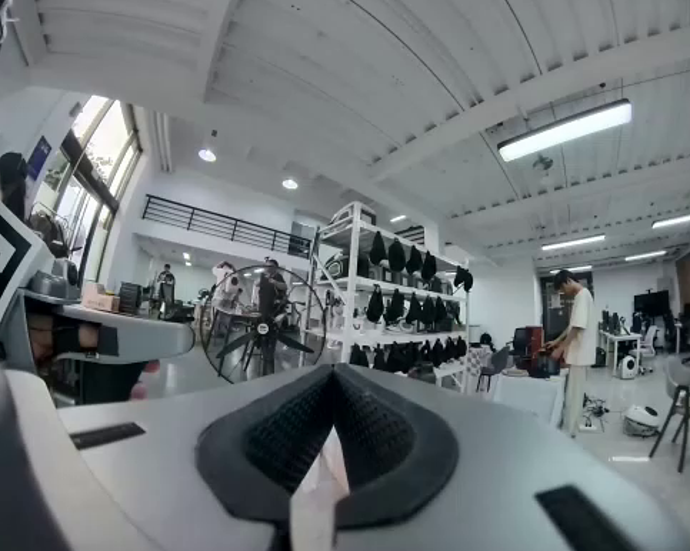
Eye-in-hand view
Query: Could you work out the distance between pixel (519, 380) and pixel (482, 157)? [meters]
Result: about 2.378 meters
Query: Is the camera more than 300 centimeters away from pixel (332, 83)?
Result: no
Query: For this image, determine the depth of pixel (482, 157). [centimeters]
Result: about 204.7 centimeters
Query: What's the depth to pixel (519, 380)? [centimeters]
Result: about 163.3 centimeters
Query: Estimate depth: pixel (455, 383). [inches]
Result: about 112.4 inches
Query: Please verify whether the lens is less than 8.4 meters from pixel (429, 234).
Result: yes
